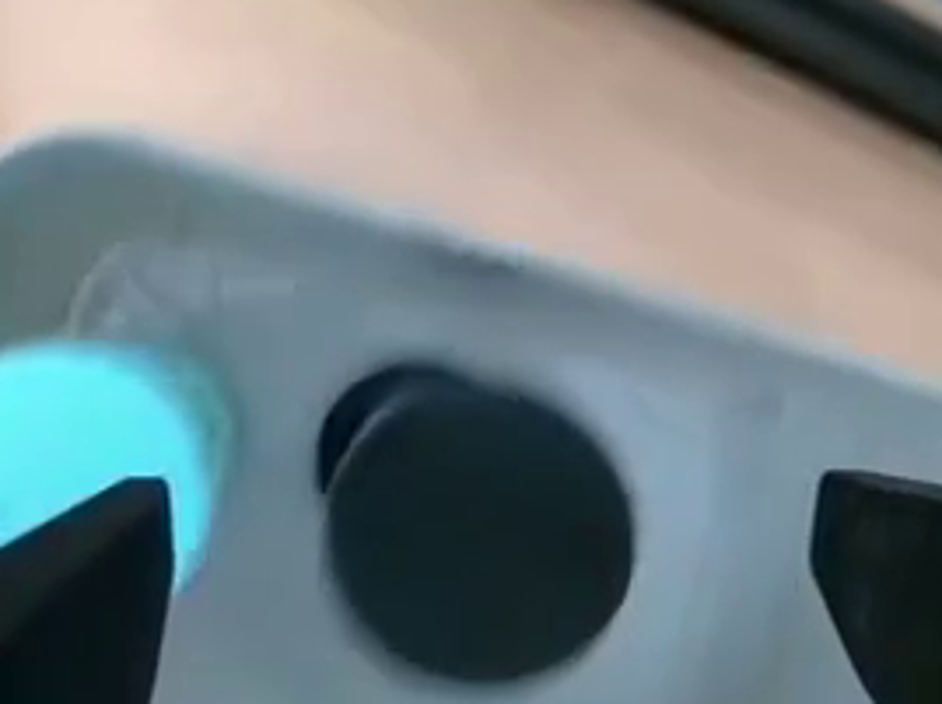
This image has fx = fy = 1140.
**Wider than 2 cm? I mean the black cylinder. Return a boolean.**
True

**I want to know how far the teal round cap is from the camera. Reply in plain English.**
Depth: 15.9 cm.

